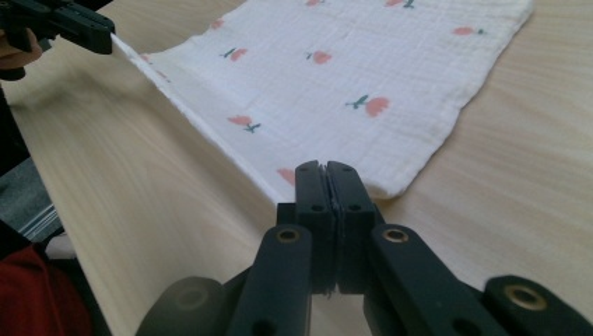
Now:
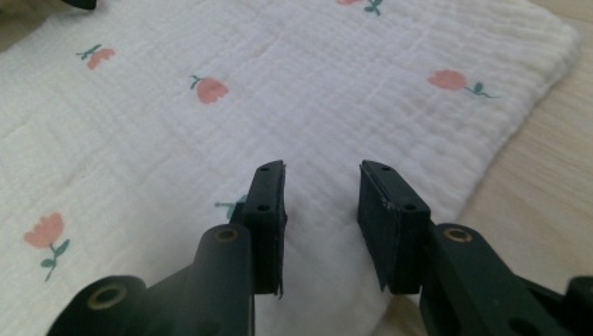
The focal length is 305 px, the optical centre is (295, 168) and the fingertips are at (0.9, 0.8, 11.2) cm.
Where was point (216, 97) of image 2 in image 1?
[325, 60]
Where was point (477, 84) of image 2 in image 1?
[479, 30]
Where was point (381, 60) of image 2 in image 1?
[420, 29]
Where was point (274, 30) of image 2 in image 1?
[349, 24]
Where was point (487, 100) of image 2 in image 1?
[486, 35]
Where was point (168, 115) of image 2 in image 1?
[297, 73]
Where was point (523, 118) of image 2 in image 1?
[509, 40]
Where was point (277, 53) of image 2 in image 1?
[355, 35]
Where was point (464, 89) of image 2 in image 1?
[472, 33]
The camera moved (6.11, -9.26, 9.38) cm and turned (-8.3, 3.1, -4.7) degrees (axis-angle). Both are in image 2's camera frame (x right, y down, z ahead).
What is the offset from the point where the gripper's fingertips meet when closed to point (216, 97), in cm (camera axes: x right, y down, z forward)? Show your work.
In image 1: (325, 60)
Lens distortion: small
Corrected for the turn = (325, 60) rotated by (8.3, -3.1, 4.7) degrees = (321, 10)
Parallax in x = 321 - 216 = 105 px
Pixels from centre = 321 - 295 = 26 px
Depth = (focal length * move right - pixels from centre * move ahead) / parallax = (305 * 6.11 - 26 * 9.38) / 105 = (1863.55 - 243.88) / 105 = 1619.67 / 105 = 15.4 cm
Right of the camera = (x - centre x) * depth / focal length = (216 - 295) * 15.4 / 305 = -4.0 cm
Down from the camera = (y - centre y) * depth / focal length = (97 - 168) * 15.4 / 305 = -3.6 cm
From the fingertips = (right, down, depth) - fingertips = (-4.0, -3.6, 15.4) - (0.9, 0.8, 11.2) = (-4.9, -4.4, 4.2) cm
Between the fingers? no
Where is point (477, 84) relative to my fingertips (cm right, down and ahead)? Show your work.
In image 1: (479, 30)
Lens distortion: small
Corrected for the turn = (479, 30) rotated by (8.3, -3.1, 4.7) degrees = (483, -5)
Parallax in y = -5 - 84 = -89 px
Pixels from centre = -5 - 168 = -173 px
Depth = (focal length * move down - pixels from centre * move ahead) / parallax = (305 * (-9.26) - (-173) * 9.38) / (-89) = (-2824.3 - (-1622.74)) / (-89) = -1201.56 / (-89) = 13.5 cm
Right of the camera ~ 8.2 cm
Down from the camera ~ -3.8 cm
From the fingertips = (right, down, depth) - fingertips = (8.2, -3.8, 13.5) - (0.9, 0.8, 11.2) = (7.3, -4.6, 2.3) cm
Between the fingers? no
